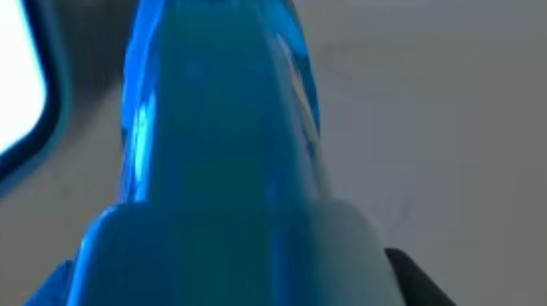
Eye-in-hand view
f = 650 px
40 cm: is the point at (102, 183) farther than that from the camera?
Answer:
No
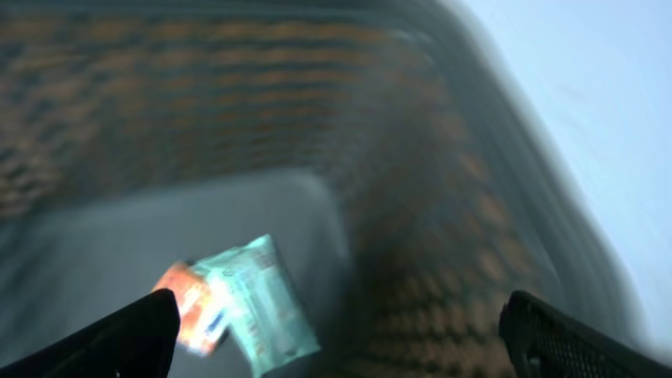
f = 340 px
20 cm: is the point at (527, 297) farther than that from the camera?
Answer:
No
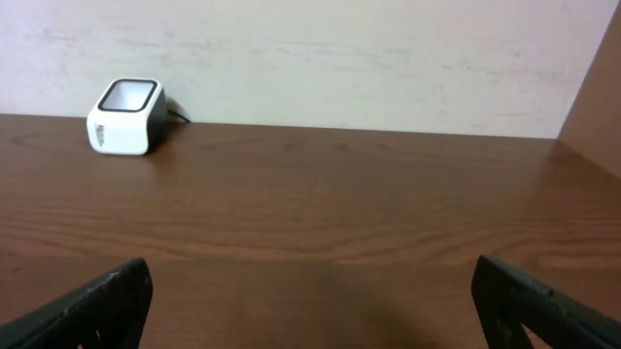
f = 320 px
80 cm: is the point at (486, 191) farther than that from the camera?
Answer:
No
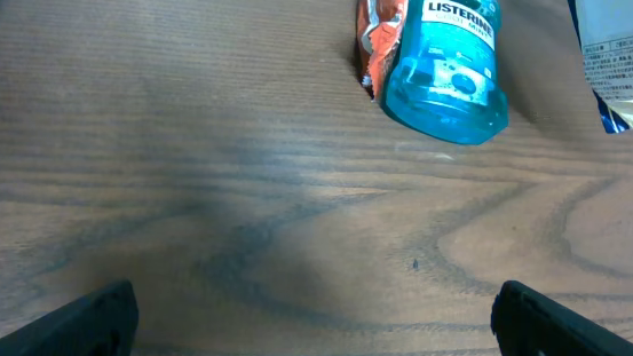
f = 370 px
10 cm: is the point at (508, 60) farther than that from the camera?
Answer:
Yes
